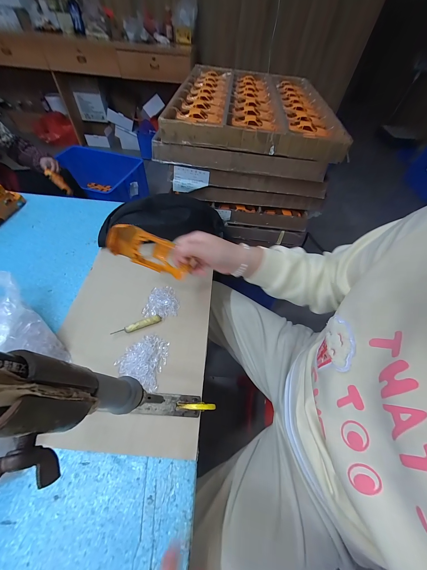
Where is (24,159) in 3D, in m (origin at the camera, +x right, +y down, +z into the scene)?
(-0.969, -0.641, 1.062)

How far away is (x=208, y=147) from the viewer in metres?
0.521

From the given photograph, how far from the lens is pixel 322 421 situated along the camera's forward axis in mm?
289

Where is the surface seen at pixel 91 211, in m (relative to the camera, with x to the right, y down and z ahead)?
(-0.341, -0.204, 0.577)

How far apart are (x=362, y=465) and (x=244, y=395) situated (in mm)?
772

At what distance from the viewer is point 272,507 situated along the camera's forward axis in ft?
1.127

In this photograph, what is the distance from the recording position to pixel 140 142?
2241 mm

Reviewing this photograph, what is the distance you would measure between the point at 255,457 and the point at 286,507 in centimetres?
7.8

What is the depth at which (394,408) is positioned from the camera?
0.656 ft

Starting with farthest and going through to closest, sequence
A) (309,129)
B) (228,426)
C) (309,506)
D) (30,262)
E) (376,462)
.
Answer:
(228,426) > (309,129) > (30,262) > (309,506) > (376,462)

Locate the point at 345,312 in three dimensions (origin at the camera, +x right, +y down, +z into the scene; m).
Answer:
(0.174, 0.036, 0.273)

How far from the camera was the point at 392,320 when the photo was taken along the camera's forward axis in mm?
227

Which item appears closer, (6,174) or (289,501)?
(289,501)

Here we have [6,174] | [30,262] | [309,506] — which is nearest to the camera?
[309,506]

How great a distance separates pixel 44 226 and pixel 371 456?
76.3cm

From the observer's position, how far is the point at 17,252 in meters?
0.485

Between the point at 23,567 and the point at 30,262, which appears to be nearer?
the point at 23,567

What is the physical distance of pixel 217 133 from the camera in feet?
1.629

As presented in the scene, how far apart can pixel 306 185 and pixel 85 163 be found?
1843mm

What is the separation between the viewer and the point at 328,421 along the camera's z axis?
276mm

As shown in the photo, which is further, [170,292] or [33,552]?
[170,292]

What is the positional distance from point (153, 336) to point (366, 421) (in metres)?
0.325

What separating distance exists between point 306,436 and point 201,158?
0.643m
